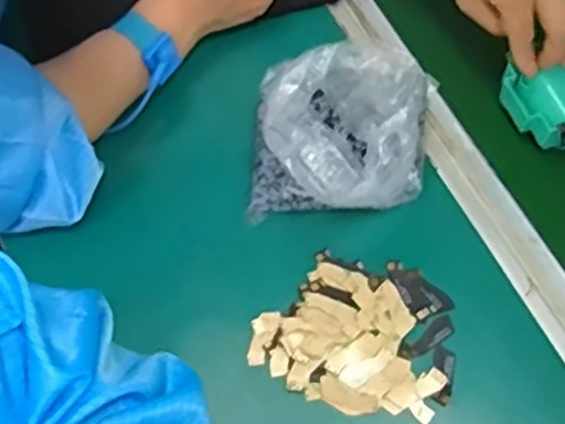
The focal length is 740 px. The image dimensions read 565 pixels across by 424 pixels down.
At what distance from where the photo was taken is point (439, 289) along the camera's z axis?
0.498 m

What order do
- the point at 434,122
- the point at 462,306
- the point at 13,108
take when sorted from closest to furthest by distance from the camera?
the point at 13,108
the point at 462,306
the point at 434,122

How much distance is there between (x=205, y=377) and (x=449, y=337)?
0.522 feet

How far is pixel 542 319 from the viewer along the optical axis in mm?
487

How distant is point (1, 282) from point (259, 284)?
0.671 ft

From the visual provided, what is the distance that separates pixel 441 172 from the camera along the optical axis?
53.9 centimetres

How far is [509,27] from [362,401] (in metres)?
0.272

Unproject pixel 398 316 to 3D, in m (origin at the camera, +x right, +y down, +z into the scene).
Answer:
(0.075, 0.067, 0.484)

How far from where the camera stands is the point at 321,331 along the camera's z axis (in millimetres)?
474

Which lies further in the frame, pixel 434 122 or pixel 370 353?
pixel 434 122

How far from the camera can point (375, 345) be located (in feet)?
1.552

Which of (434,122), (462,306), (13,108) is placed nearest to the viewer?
(13,108)

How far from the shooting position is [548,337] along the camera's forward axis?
1.579 feet

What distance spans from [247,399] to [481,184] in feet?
0.738

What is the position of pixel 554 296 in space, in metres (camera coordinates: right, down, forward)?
(0.179, 0.055, 0.495)

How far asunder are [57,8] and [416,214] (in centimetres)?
35.5

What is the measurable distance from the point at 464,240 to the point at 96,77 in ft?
0.930

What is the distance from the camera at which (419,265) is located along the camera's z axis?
50.3 cm

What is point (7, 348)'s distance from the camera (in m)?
0.306

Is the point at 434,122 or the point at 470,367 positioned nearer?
the point at 470,367

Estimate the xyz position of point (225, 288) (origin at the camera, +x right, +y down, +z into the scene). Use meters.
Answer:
(-0.038, 0.051, 0.497)

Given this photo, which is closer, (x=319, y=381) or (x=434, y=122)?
(x=319, y=381)

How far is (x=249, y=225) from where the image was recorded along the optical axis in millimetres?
513
